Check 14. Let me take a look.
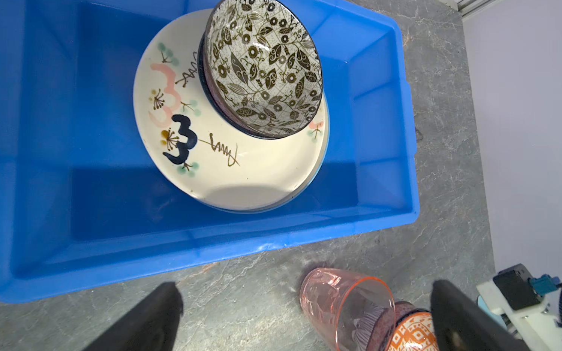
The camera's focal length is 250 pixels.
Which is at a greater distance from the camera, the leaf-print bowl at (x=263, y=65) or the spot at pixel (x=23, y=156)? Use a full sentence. Between the leaf-print bowl at (x=263, y=65) and the spot at pixel (x=23, y=156), the more distant from the lens is the leaf-print bowl at (x=263, y=65).
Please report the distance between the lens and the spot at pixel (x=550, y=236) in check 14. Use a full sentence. The depth at the spot at pixel (x=550, y=236) in check 14 is 47.2 cm.
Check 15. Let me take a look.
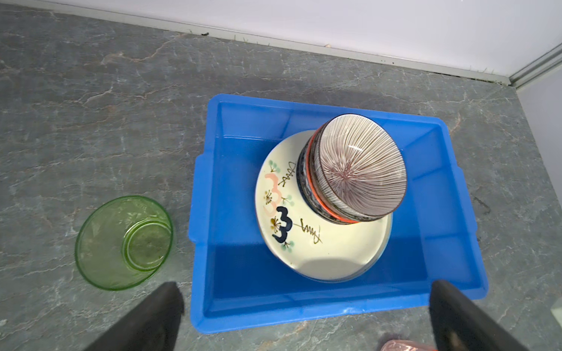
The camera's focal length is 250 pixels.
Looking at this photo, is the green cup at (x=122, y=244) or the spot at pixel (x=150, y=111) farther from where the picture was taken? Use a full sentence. Depth comparison of the green cup at (x=122, y=244) and the spot at pixel (x=150, y=111): the farther is the spot at pixel (x=150, y=111).
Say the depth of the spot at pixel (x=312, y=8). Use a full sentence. The distance between the lens and the spot at pixel (x=312, y=8) is 44.8 cm.
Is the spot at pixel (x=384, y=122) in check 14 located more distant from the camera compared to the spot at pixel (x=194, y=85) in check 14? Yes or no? yes
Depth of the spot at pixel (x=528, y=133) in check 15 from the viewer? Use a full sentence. The depth of the spot at pixel (x=528, y=133) in check 15 is 56.4 cm.
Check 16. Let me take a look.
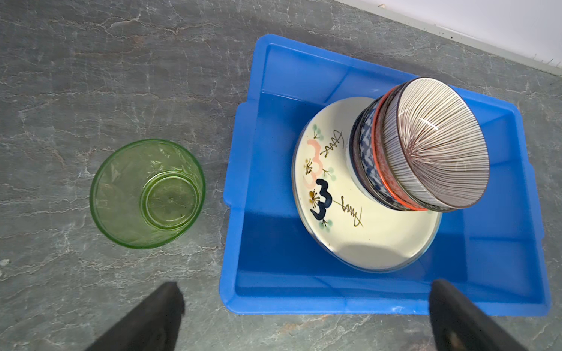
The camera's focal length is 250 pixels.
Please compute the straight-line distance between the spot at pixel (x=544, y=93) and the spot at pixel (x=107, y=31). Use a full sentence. distance from the spot at pixel (x=544, y=93) to the spot at pixel (x=107, y=31) is roughly 79.0 cm
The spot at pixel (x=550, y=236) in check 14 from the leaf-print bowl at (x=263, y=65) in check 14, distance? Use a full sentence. Measured in 3D, the distance from the spot at pixel (x=550, y=236) in check 14 to the leaf-print bowl at (x=263, y=65) in check 14 is 63.4 cm.
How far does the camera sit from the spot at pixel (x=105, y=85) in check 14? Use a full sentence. The estimated depth of the spot at pixel (x=105, y=85) in check 14 from the camera is 25.4 cm.
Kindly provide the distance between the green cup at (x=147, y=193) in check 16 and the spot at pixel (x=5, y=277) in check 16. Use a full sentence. A straight line from the green cup at (x=147, y=193) in check 16 to the spot at pixel (x=5, y=277) in check 16 would be 13.4 cm long.
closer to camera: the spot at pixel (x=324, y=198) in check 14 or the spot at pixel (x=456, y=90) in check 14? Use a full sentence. Of the spot at pixel (x=324, y=198) in check 14 and the spot at pixel (x=456, y=90) in check 14, nearest the camera position is the spot at pixel (x=324, y=198) in check 14.
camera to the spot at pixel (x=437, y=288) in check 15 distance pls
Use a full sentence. From the look of it, the spot at pixel (x=437, y=288) in check 15 is 9.3 cm from the camera.
